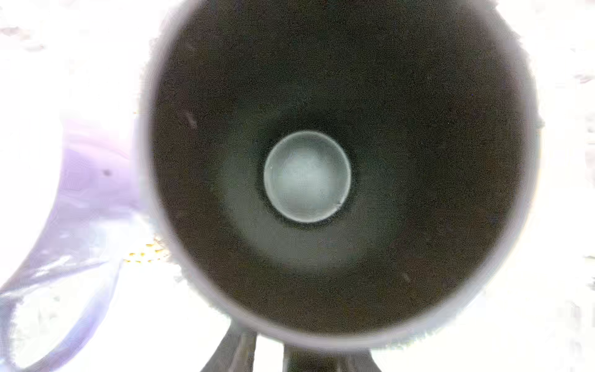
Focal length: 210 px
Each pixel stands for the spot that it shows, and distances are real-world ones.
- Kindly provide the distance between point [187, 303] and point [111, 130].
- 13.3 centimeters
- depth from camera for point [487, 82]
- 5.0 centimeters
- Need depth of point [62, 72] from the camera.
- 16.1 centimeters
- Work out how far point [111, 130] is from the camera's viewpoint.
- 15.7 centimeters
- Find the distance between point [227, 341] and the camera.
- 6.6 centimeters
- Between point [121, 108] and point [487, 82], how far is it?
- 20.9 centimeters
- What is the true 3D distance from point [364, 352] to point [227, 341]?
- 4.2 centimeters
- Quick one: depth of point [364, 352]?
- 6.0 centimeters
